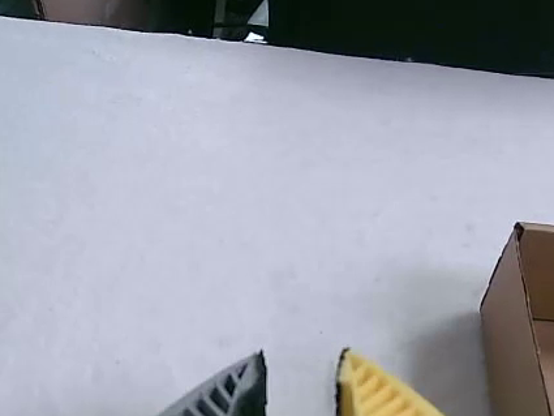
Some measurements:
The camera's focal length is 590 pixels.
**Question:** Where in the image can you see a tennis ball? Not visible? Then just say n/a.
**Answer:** n/a

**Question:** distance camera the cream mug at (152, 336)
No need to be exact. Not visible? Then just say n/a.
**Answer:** n/a

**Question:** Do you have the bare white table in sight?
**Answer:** Yes.

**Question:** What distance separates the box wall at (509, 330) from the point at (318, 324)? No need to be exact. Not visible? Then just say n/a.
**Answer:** 8 centimeters.

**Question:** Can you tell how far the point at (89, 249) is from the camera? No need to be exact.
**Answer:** 28 centimeters.

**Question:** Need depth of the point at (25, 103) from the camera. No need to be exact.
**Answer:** 37 centimeters.

